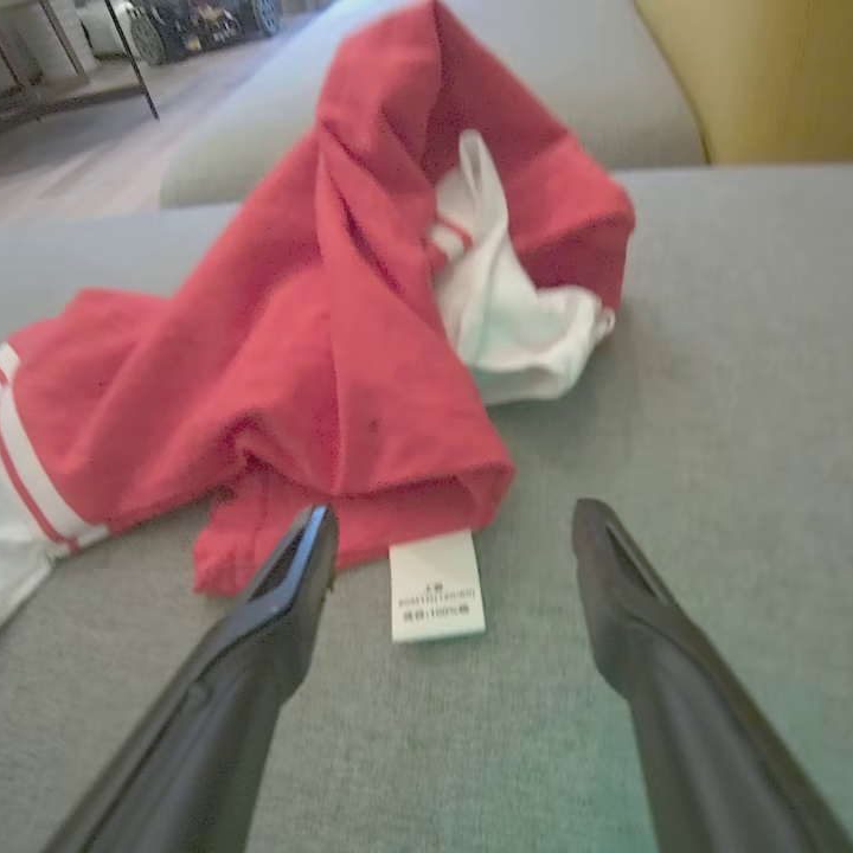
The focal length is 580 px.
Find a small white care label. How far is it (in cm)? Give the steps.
Location: (436, 578)
Opposite edges: (391, 592), (479, 581)
Apparent size = sqrt((479 - 391)**2 + (592 - 581)**2) = 89 px
Real size ~ 2.6 cm
Distance = focal length * real size / apparent size = 580 * 2.6 / 89 = 16.9 cm
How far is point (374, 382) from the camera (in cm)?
16.5
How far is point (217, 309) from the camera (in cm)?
19.6
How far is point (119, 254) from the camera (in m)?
0.364
